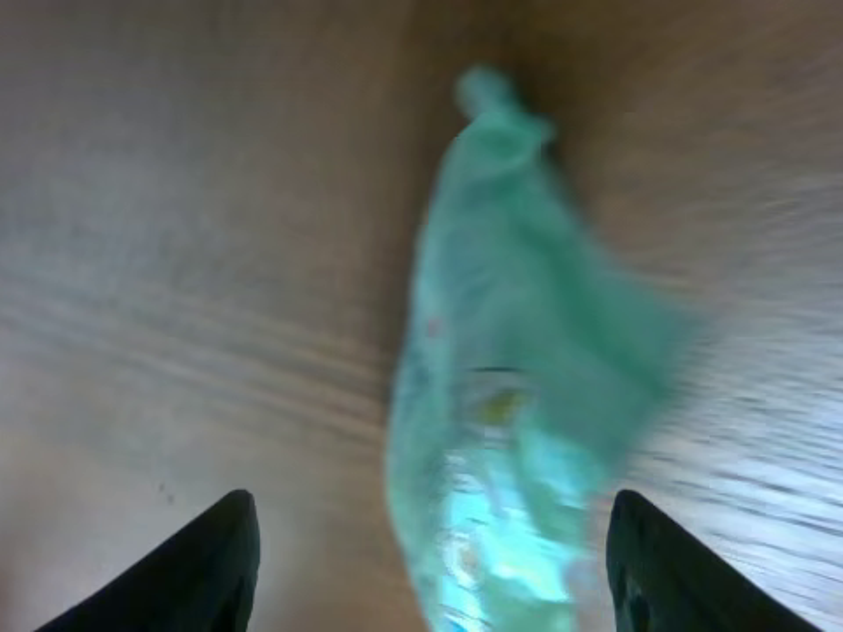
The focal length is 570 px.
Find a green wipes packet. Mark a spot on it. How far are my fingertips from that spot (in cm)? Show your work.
Where the fingertips would meet: at (422, 523), depth ≈ 9.5 cm
Green wipes packet: at (543, 341), depth ≈ 14.0 cm
Ahead = object depth - fingertip depth = 14.0 - 9.5 = 4.5 cm
Right of the fingertips ≈ 3.0 cm
Down from the fingertips ≈ -2.8 cm
Total distance = √(ahead² + right² + down²) = √(4.5² + 3.0² + (-2.8)²) = 6.1 cm
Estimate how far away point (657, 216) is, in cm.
12.3
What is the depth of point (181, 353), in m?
0.19
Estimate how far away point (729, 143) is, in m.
0.11
